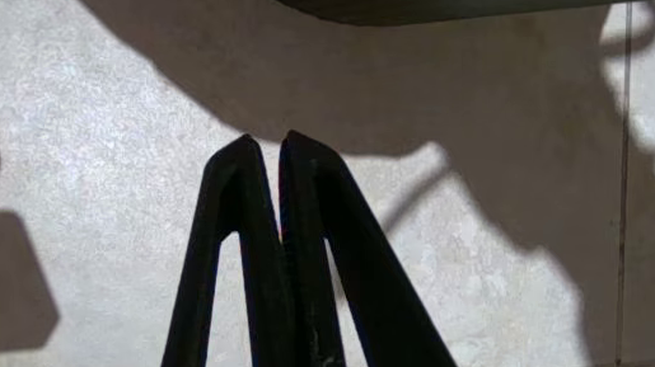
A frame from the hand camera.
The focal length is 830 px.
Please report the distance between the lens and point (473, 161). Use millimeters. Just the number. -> 393
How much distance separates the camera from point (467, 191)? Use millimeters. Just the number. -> 392
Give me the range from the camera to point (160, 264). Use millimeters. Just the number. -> 331
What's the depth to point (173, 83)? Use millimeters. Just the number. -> 330
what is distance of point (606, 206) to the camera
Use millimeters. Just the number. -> 428
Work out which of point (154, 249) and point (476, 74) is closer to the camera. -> point (154, 249)
